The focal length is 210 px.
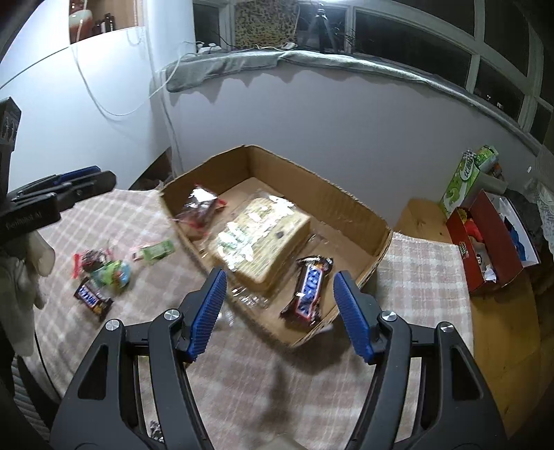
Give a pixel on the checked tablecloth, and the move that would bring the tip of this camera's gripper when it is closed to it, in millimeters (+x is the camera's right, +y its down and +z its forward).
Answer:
(416, 270), offset (183, 33, 107)

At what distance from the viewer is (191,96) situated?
0.59 metres

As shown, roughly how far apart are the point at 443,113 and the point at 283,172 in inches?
22.57

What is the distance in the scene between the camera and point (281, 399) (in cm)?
14.8

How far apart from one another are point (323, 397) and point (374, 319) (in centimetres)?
15.1

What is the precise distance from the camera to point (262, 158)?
324mm

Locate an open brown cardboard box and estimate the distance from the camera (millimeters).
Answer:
[313,180], 272 millimeters

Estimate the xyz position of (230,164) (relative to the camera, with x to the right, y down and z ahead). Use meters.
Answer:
(-0.075, -0.086, 0.326)

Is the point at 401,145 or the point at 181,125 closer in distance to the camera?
the point at 401,145

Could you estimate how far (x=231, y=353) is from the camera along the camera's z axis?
0.594 ft

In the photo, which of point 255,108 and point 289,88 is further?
point 255,108

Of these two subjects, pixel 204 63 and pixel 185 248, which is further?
pixel 204 63

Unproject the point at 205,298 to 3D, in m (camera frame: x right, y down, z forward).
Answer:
(-0.032, 0.035, 0.085)

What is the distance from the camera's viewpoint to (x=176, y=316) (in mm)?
68

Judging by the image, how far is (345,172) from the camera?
0.69m

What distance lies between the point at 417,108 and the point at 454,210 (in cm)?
36.7

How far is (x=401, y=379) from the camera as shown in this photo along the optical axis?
40 millimetres

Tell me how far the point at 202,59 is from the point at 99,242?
0.60 metres

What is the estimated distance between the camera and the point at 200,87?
1.856 ft
